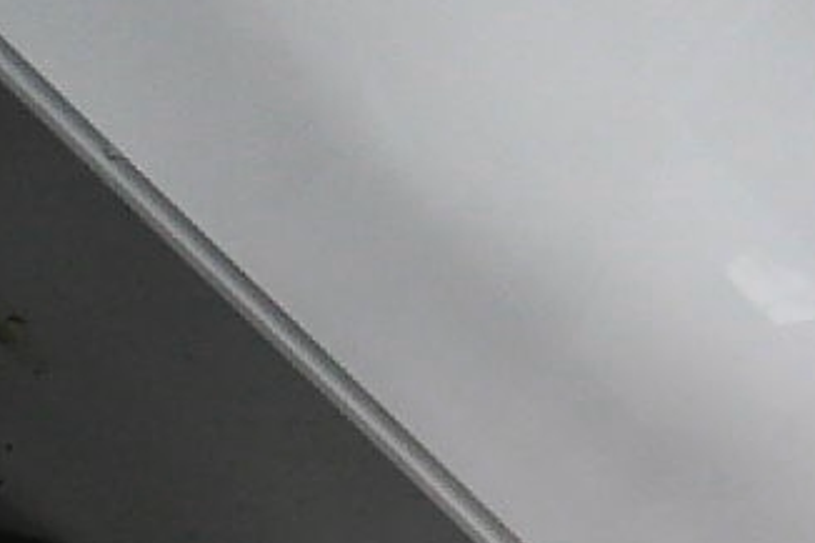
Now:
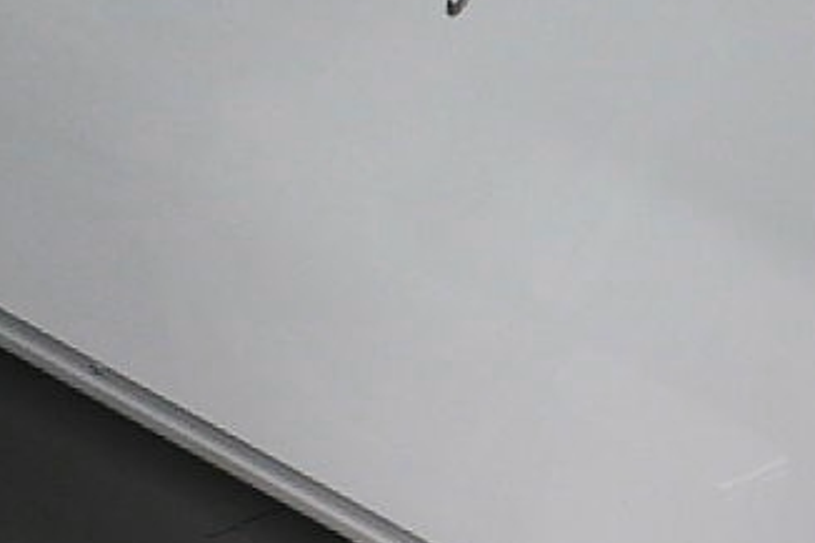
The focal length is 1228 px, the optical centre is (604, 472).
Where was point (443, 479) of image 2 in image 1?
[461, 403]
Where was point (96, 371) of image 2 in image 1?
[111, 157]
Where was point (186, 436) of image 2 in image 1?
[198, 260]
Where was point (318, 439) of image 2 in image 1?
[338, 314]
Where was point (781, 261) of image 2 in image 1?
out of view
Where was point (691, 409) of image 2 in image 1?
[744, 441]
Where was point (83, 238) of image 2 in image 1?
[115, 12]
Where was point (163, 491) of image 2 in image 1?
hidden
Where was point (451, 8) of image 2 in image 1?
out of view
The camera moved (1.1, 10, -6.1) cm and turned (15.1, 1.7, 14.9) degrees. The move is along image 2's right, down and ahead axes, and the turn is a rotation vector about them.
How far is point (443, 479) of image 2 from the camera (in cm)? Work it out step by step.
Match in image 1: (461, 403)
Lens distortion: small
Corrected for the turn = (461, 403) rotated by (-15.1, -1.7, -14.9) degrees = (450, 773)
Disparity in y = 773 - 479 = 294 px
Pixels from centre = 773 - 472 = 301 px
Depth = (focal length * move down - pixels from centre * move ahead) / disparity = (1228 * 10 - 301 * (-6.1)) / 294 = (12280 - (-1836.1)) / 294 = 14116.1 / 294 = 48.0 cm
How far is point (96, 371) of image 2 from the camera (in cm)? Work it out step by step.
Match in image 1: (111, 157)
Lens distortion: small
Corrected for the turn = (111, 157) rotated by (-15.1, -1.7, -14.9) degrees = (55, 622)
Disparity in y = 622 - 371 = 251 px
Pixels from centre = 622 - 472 = 150 px
Depth = (focal length * move down - pixels from centre * move ahead) / disparity = (1228 * 10 - 150 * (-6.1)) / 251 = (12280 - (-915)) / 251 = 13195 / 251 = 52.6 cm
